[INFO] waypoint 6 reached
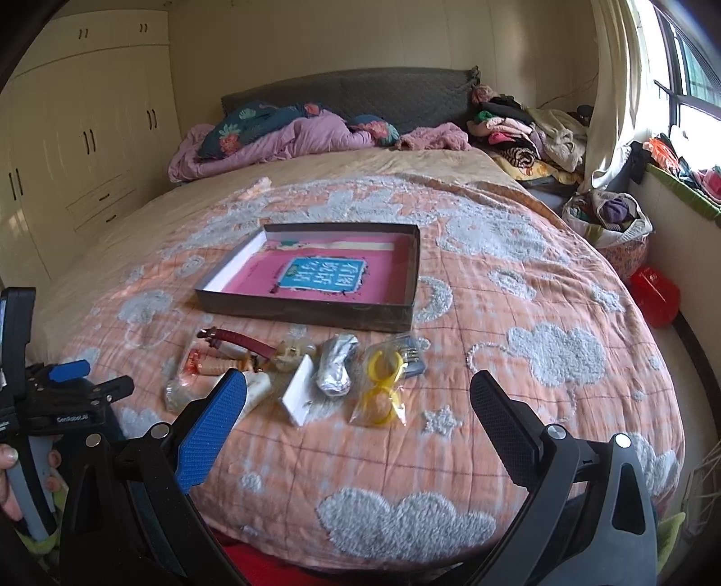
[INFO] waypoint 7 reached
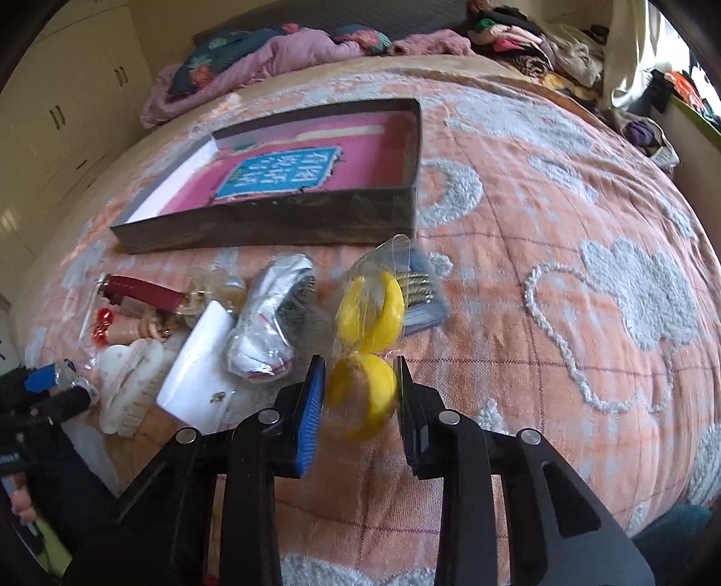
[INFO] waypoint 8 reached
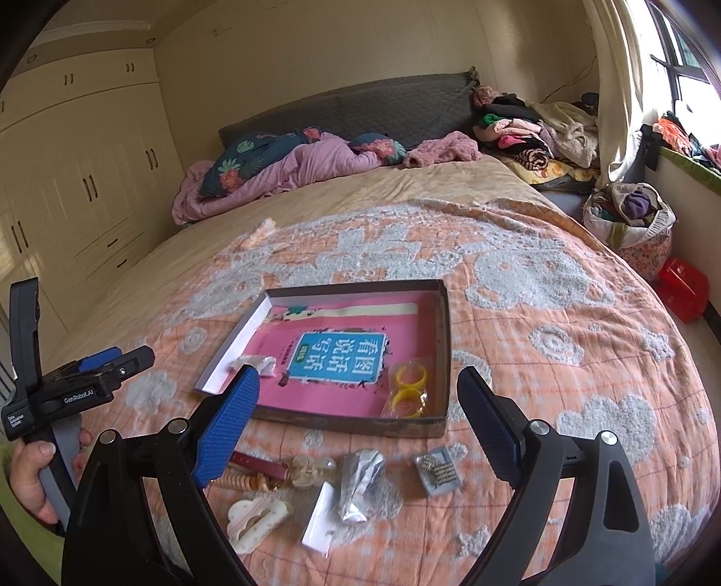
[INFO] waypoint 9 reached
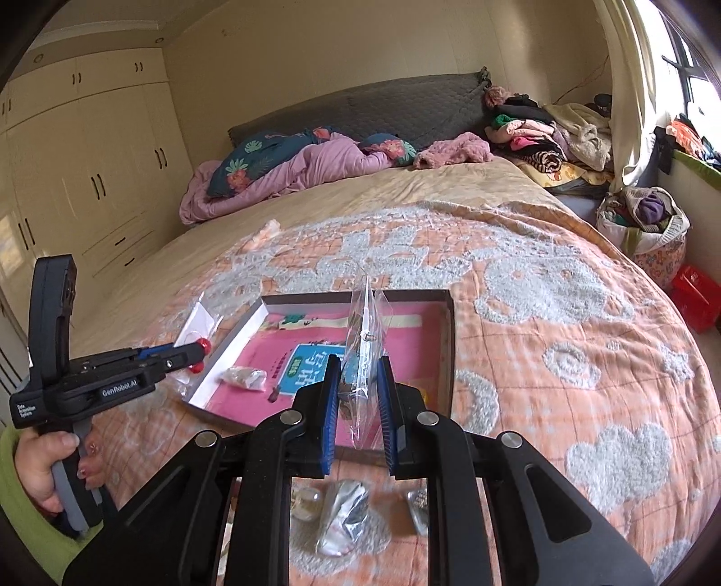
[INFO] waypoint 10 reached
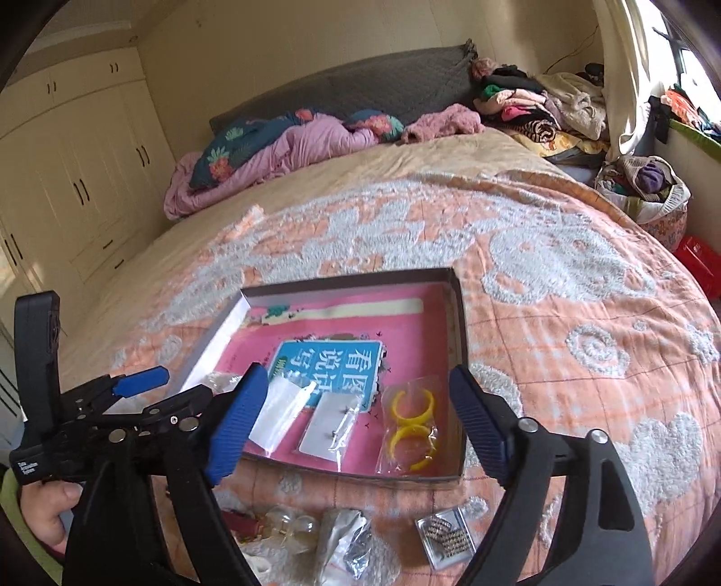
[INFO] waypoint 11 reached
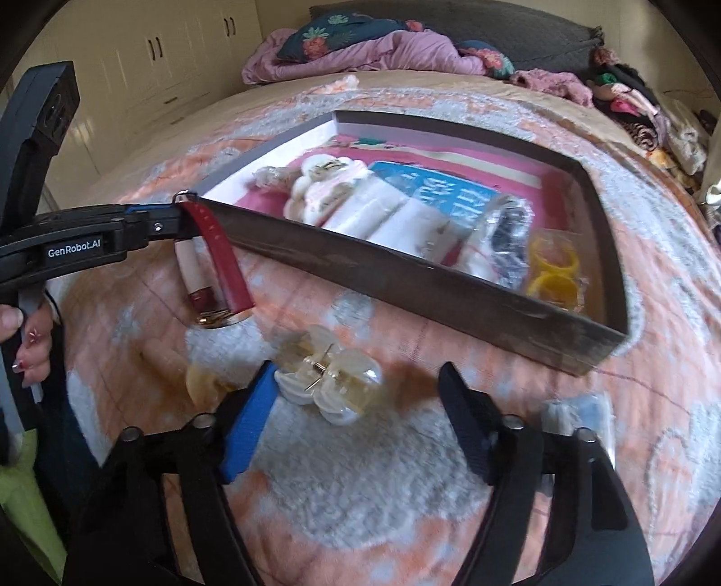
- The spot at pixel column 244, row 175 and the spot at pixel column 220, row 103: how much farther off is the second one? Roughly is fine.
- 0.74 m
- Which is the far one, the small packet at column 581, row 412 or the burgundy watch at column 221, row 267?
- The burgundy watch
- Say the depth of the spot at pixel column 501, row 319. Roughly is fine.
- 0.11 m
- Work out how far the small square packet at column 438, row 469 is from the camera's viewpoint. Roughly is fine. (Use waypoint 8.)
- 0.20 m
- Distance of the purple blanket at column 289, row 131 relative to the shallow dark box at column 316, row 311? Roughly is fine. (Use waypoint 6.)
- 1.51 m
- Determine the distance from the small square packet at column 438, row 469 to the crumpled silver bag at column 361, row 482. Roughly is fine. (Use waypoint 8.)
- 0.07 m
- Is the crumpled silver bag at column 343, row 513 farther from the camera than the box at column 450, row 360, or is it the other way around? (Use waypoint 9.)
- The box
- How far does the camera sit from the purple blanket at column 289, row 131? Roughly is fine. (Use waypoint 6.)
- 1.40 m
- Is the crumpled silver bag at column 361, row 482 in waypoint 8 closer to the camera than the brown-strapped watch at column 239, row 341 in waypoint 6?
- Yep
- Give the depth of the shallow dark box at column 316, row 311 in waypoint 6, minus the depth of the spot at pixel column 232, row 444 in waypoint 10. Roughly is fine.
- 0.24 m
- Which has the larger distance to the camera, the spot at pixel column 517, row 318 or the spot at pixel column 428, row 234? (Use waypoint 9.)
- The spot at pixel column 428, row 234
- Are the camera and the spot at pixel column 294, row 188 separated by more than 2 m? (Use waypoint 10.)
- Nope
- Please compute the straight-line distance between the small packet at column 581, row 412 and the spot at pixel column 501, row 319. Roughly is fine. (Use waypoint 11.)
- 0.06 m
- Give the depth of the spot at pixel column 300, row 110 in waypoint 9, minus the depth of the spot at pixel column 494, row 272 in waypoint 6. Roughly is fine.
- 1.39 m
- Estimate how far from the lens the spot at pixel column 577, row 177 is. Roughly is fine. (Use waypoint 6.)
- 1.18 m
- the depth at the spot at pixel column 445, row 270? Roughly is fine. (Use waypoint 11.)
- 0.11 m
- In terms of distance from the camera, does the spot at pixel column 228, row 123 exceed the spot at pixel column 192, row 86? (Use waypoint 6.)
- Nope
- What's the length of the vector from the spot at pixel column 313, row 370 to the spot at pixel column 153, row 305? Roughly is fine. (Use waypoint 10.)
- 0.54 m
